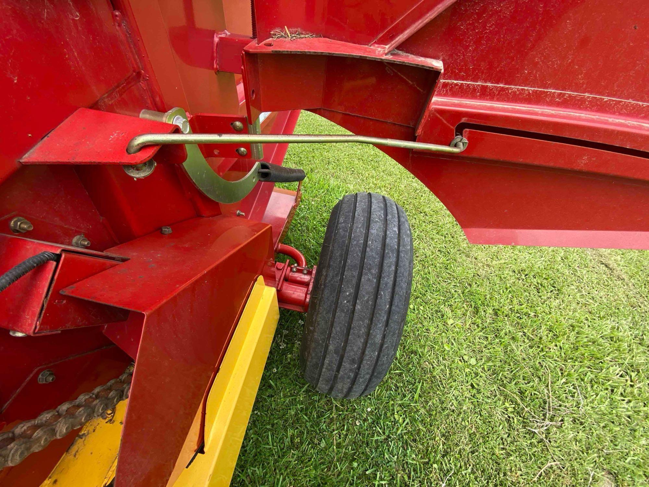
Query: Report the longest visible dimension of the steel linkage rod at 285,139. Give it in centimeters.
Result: 64.4 centimeters.
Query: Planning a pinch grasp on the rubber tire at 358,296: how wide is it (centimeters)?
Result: 29.1 centimeters.
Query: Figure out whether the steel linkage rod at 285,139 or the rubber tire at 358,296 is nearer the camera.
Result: The steel linkage rod.
